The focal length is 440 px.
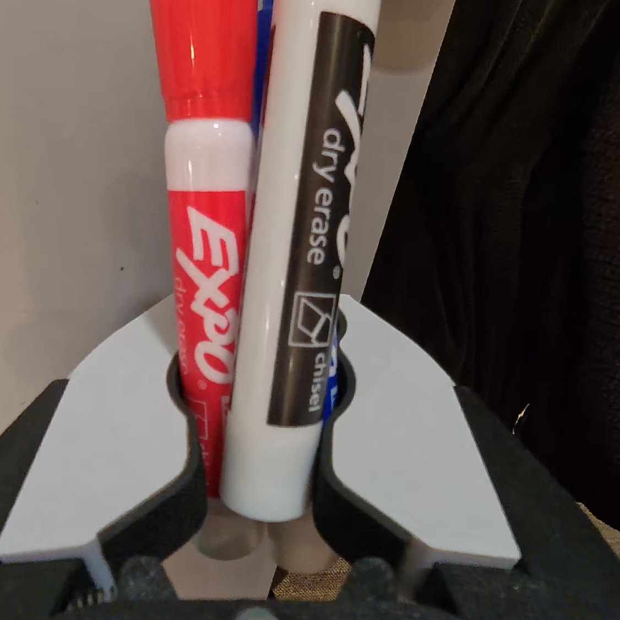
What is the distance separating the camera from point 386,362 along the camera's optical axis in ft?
0.334

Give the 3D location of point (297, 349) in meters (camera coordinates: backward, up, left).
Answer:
(-0.075, -0.007, 0.003)

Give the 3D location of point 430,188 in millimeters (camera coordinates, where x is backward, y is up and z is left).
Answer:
(-297, 76, -74)

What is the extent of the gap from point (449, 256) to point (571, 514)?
225mm

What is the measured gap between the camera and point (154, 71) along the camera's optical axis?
0.125 m

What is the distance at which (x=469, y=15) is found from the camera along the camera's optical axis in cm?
26.9

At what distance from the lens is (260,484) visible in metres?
0.077

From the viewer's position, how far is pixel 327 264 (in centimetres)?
7.6

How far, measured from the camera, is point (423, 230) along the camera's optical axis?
0.291 meters

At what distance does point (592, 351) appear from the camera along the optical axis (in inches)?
9.95

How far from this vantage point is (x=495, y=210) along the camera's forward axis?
273 mm

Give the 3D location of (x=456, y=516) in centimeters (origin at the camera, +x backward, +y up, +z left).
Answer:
(-6.8, -3.1, -2.2)

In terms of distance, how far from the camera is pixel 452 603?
0.189ft
